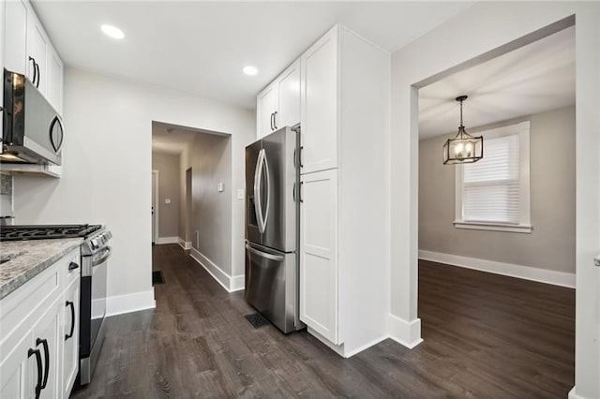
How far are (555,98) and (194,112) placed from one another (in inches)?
181

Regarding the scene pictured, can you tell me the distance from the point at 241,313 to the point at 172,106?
2495 mm

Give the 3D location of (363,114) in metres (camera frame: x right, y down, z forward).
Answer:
(0.52, -0.70, 2.16)

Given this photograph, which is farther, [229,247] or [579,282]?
[229,247]

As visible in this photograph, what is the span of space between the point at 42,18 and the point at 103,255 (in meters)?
1.78

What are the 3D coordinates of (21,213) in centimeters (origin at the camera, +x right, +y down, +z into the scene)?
(-251, 12, 238)

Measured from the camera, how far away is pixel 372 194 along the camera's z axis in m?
2.23

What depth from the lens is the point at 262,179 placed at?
8.41 ft

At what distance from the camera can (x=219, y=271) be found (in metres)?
3.87

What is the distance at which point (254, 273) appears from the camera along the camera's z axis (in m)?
2.78

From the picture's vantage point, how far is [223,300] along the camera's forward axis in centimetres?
313

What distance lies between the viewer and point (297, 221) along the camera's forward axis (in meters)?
2.39

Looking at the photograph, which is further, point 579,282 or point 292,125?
point 292,125

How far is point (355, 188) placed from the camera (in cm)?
210

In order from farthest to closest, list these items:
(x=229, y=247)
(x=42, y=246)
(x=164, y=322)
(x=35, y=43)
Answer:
(x=229, y=247) → (x=164, y=322) → (x=35, y=43) → (x=42, y=246)

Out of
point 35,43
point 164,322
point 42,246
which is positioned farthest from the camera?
point 164,322

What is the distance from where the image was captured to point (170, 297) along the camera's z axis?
3201mm

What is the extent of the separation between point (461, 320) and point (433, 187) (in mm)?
3250

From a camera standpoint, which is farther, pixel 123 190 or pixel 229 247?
pixel 229 247

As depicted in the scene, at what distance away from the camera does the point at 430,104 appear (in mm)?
3602

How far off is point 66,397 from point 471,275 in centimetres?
491

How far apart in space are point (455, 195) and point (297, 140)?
393cm

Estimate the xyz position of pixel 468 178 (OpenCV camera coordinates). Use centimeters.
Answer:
(302, -38, 473)
